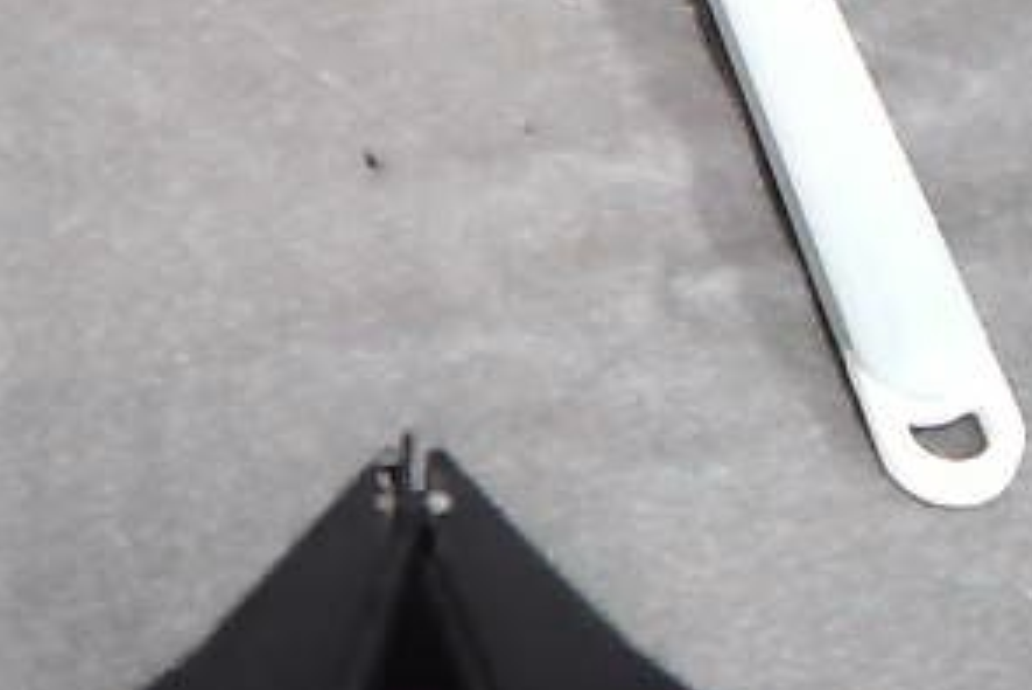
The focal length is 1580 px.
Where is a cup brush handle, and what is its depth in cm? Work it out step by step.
Pixel: (900, 313)
Opposite edges: (767, 156), (882, 106)
Apparent size = sqrt((882 - 767)^2 + (156 - 106)^2) = 125 px
Real size ≈ 1.9 cm
Distance = focal length * real size / apparent size = 1580 * 1.9 / 125 = 24.0 cm
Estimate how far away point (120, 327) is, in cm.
24.4
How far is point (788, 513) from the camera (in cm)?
21.7
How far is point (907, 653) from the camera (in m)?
0.201
